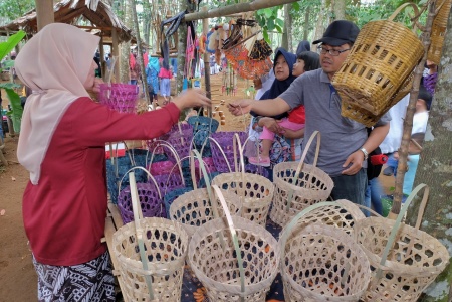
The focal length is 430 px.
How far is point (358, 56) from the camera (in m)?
1.323
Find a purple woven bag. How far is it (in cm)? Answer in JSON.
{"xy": [145, 202], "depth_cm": 185.4}
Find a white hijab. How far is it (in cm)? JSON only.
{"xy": [51, 86], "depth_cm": 150.6}
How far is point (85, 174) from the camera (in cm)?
159.5
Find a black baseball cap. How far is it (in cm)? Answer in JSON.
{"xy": [340, 33], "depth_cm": 188.1}
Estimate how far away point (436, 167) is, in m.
1.283
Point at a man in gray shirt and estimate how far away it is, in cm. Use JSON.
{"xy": [327, 117], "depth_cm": 197.8}
